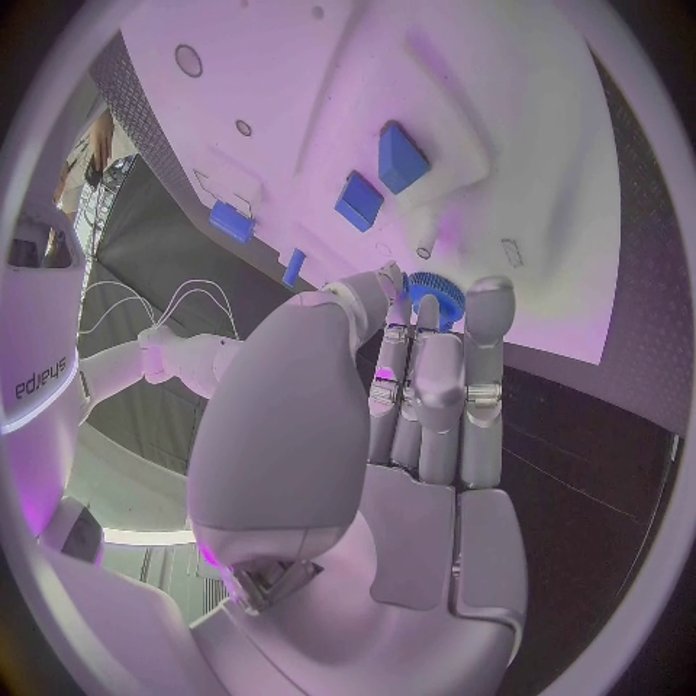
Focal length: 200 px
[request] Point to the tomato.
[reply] Not in this picture.
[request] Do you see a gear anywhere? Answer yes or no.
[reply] Yes.
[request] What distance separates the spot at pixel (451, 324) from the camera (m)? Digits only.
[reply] 0.188
